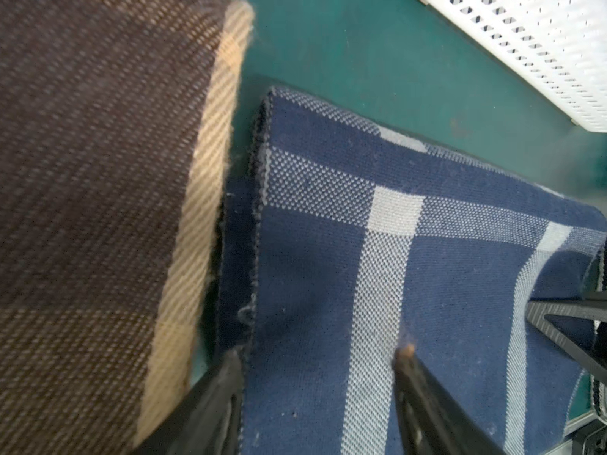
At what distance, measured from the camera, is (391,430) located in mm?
137

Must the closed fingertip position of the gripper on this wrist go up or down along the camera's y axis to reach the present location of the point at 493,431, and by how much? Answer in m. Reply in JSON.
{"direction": "down", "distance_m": 0.092}

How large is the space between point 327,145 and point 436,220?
77 millimetres

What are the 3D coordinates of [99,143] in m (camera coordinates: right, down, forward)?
(-0.059, -0.023, 0.078)

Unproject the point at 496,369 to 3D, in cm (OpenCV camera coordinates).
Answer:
(14.1, 9.7, 17.7)

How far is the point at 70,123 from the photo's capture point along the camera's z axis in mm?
75

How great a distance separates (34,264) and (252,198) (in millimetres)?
66

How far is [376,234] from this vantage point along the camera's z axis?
0.125 metres

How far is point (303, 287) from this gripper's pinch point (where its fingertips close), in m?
0.030

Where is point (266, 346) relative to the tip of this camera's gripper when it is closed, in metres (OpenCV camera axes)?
(-0.021, -0.003, 0.012)

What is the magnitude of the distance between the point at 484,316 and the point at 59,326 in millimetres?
217

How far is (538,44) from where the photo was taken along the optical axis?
0.152m

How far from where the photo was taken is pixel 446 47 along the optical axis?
0.540 ft

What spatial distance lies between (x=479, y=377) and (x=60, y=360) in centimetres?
22.2

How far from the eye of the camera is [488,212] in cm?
15.2

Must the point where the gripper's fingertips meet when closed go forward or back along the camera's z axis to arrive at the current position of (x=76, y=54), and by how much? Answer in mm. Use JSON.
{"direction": "back", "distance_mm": 22}

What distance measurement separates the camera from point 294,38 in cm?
12.6

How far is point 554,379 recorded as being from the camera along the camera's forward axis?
0.204m

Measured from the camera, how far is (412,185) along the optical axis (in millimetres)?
129

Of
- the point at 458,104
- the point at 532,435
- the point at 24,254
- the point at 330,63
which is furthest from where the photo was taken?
the point at 532,435

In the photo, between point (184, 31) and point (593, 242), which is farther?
point (593, 242)

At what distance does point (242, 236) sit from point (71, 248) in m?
0.052

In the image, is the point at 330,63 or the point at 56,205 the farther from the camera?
the point at 330,63

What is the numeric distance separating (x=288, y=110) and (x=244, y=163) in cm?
3.2

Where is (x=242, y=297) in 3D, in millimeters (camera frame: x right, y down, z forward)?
(-25, 28, 110)

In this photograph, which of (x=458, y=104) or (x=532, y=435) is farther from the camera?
(x=532, y=435)

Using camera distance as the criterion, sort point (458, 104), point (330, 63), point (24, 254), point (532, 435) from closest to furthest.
point (24, 254) → point (330, 63) → point (458, 104) → point (532, 435)
